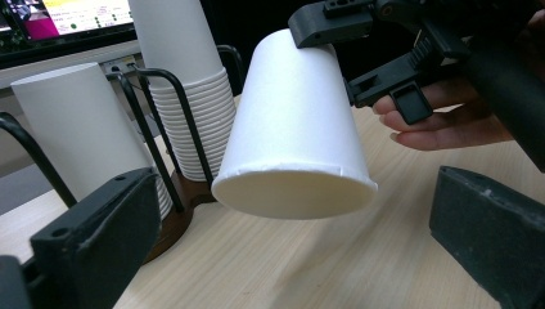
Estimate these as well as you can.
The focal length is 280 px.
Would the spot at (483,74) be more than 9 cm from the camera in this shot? Yep.
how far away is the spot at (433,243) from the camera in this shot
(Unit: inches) 7.5
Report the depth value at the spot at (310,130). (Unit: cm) 11.8
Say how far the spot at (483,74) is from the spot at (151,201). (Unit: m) 0.180
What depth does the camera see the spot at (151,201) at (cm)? 7.9
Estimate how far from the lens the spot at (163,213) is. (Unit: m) 0.243
